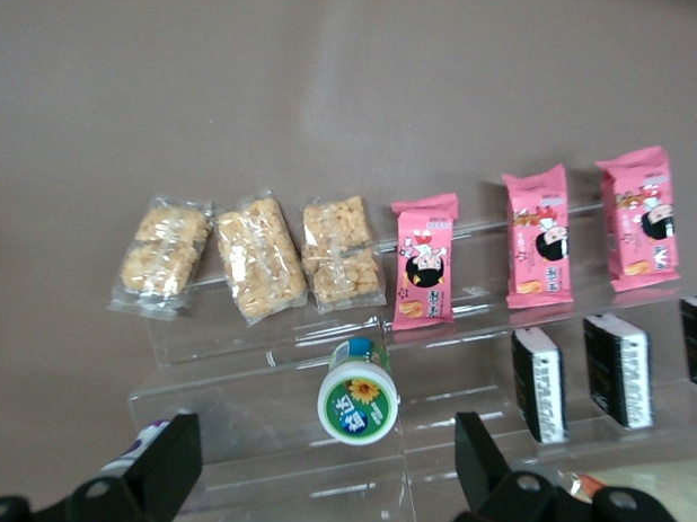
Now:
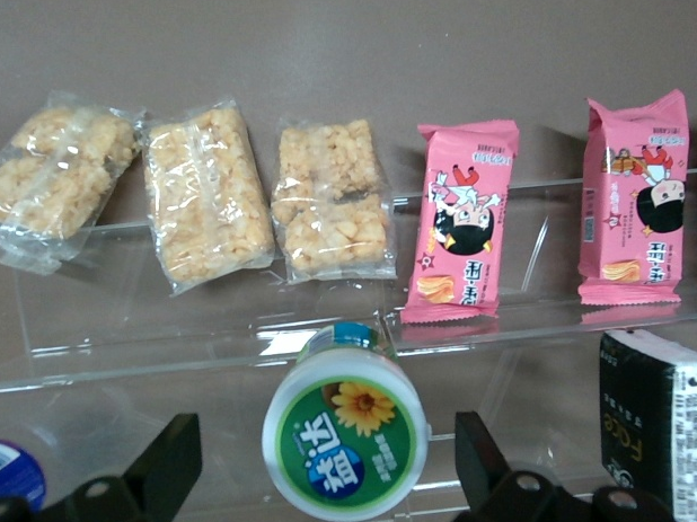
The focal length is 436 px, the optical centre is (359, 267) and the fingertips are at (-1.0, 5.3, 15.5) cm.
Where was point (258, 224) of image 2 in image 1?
[296, 278]
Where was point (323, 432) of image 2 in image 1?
[346, 403]
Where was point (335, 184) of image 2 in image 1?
[342, 242]
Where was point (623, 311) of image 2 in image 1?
[536, 311]
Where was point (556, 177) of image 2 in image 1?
[493, 218]
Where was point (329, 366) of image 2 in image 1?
[346, 372]
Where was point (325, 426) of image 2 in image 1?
[346, 400]
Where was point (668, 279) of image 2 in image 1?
[561, 289]
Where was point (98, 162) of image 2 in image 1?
[189, 244]
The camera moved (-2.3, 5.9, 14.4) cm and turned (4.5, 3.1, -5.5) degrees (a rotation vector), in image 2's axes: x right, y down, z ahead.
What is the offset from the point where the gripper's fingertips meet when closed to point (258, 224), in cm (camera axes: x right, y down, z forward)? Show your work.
In image 1: (296, 278)
Lens distortion: small
Corrected for the turn = (296, 278) rotated by (-4.5, -3.1, 5.5) degrees = (269, 305)
Disparity in y = 305 - 224 = 81 px
Pixels from centre = 305 - 267 = 38 px
Depth = (focal length * move down - pixels from centre * move ahead) / disparity = (436 * 5.9 - 38 * 14.4) / 81 = (2572.4 - 547.2) / 81 = 2025.2 / 81 = 25.0 cm
Right of the camera = (x - centre x) * depth / focal length = (258 - 359) * 25.0 / 436 = -5.8 cm
Down from the camera = (y - centre y) * depth / focal length = (224 - 267) * 25.0 / 436 = -2.5 cm
Offset = (right, down, depth) - fingertips = (-5.8, -2.5, 25.0) - (-1.0, 5.3, 15.5) = (-4.8, -7.8, 9.5) cm
Between the fingers? no
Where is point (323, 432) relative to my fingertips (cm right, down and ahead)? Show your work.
In image 1: (346, 403)
Lens distortion: small, but the point shifts too little to triangulate reliably
Depth by eye ≈ 14.2 cm
Right of the camera = (x - centre x) * depth / focal length = (323 - 359) * 14.2 / 436 = -1.2 cm
Down from the camera = (y - centre y) * depth / focal length = (432 - 267) * 14.2 / 436 = 5.4 cm
Offset = (right, down, depth) - fingertips = (-1.2, 5.4, 14.2) - (-1.0, 5.3, 15.5) = (-0.2, 0.1, -1.3) cm
Between the fingers? yes
